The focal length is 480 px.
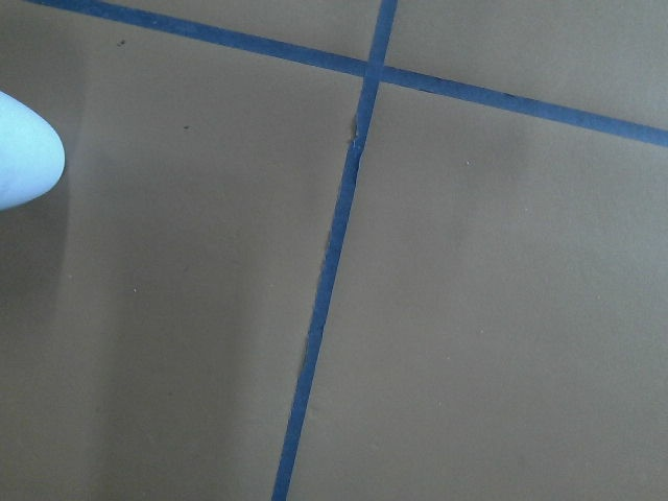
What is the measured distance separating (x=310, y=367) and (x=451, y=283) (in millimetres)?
112

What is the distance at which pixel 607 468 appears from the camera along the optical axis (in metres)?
0.342

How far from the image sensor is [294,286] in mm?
324

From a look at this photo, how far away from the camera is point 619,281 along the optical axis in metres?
0.328

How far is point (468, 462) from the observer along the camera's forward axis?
339 mm

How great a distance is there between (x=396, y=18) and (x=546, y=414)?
286 mm

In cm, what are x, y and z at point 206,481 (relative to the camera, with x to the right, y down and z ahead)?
(-9.0, 16.3, 33.7)

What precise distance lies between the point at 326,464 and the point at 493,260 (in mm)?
183

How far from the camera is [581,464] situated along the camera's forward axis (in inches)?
13.45

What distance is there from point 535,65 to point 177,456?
14.01 inches

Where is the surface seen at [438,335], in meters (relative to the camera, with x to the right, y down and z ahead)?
(0.071, 0.059, 0.329)

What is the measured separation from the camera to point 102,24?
30.4cm

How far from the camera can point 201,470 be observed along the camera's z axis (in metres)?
0.336

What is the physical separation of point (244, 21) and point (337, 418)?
0.883 ft

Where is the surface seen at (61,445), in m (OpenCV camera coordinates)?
(-0.189, 0.136, 0.332)

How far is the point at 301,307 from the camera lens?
325 mm

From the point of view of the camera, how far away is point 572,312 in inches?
12.97

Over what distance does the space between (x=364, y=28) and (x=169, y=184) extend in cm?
16.0
